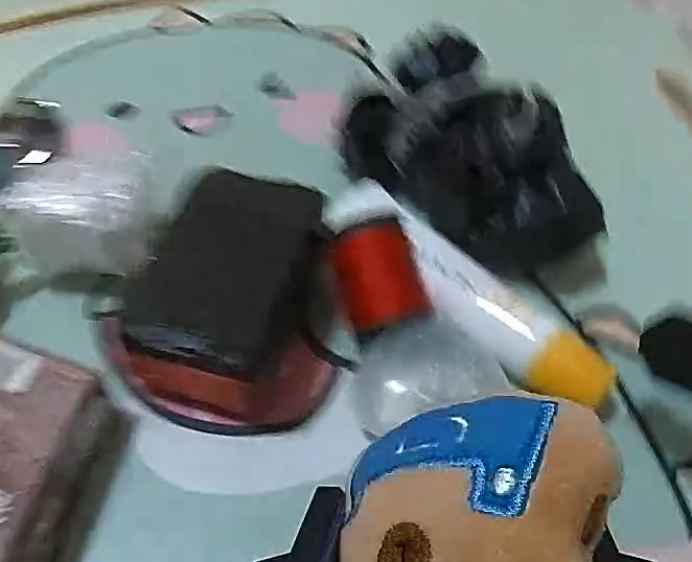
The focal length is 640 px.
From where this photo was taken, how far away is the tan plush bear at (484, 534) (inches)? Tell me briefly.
3.4 inches, roughly.

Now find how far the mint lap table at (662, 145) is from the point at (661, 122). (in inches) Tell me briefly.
Just about 0.8 inches.

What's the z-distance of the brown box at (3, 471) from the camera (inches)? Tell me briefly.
4.5 inches, roughly.

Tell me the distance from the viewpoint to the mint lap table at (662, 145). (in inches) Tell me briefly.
That's 9.8 inches.

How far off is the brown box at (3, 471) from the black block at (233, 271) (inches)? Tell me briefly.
Estimated: 2.6 inches.

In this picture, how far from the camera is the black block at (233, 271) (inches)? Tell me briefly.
Around 5.6 inches.

